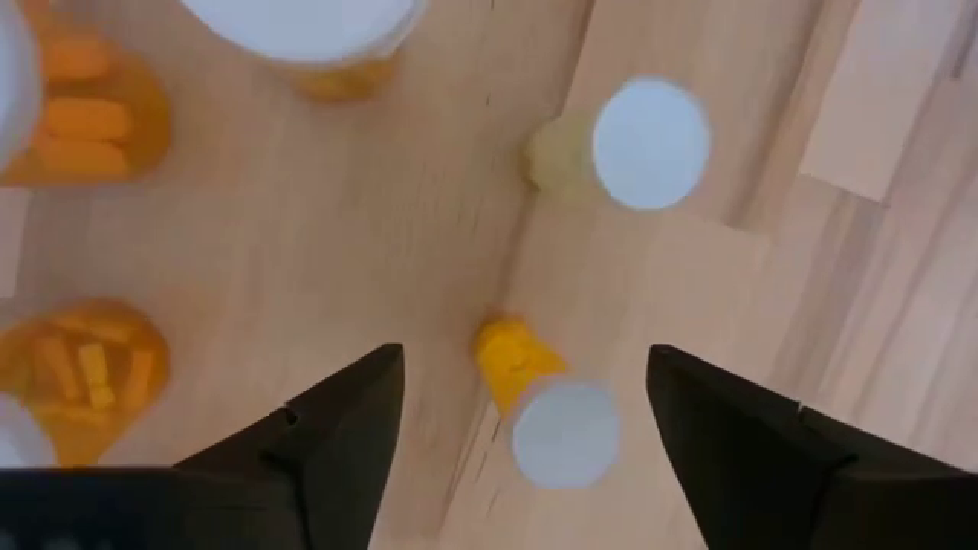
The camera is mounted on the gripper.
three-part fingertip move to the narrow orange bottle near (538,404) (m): right by 0.001 / down by 0.008 / back by 0.004
